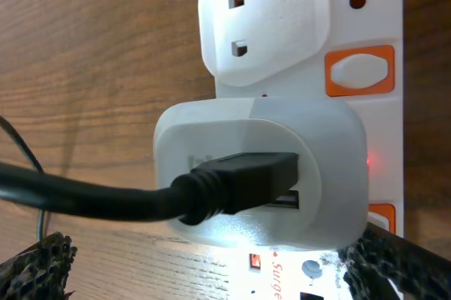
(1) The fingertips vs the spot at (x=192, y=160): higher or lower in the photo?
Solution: lower
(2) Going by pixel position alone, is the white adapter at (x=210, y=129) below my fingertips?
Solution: no
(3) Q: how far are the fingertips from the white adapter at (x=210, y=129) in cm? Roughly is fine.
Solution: 4 centimetres
